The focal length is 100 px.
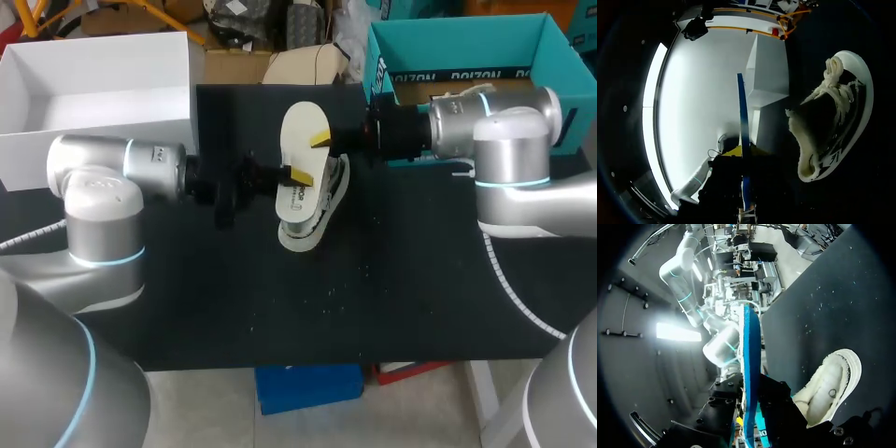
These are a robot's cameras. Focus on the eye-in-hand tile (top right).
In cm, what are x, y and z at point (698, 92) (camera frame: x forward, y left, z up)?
(147.9, 80.7, 30.4)

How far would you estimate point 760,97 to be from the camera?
0.41 m

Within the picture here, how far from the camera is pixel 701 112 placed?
4.852 ft

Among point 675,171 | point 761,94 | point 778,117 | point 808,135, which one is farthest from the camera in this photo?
point 675,171

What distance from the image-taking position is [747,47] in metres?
1.60

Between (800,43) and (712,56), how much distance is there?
1.68m

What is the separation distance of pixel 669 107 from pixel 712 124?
0.93 m

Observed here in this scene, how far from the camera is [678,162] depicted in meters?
1.38

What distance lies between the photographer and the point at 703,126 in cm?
147.7

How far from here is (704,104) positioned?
1488mm

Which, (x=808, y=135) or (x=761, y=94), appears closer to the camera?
(x=808, y=135)

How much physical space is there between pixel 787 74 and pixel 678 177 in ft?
8.14

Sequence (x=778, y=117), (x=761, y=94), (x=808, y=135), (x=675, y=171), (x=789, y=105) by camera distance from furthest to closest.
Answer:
(x=675, y=171) > (x=778, y=117) > (x=761, y=94) > (x=789, y=105) > (x=808, y=135)

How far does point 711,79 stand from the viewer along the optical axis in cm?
150.8

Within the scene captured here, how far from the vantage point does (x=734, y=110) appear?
1.55m

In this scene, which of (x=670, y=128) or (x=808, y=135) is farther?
(x=670, y=128)

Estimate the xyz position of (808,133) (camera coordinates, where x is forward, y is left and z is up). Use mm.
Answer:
(84, -62, -22)

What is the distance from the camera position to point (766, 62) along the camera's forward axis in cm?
34.1

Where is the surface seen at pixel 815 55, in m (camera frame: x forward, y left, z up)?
(0.193, -0.191, 0.155)

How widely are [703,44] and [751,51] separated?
1.66 metres

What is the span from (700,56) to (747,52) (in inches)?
34.61

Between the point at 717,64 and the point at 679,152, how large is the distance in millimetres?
1752

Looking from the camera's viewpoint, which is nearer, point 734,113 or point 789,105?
point 789,105
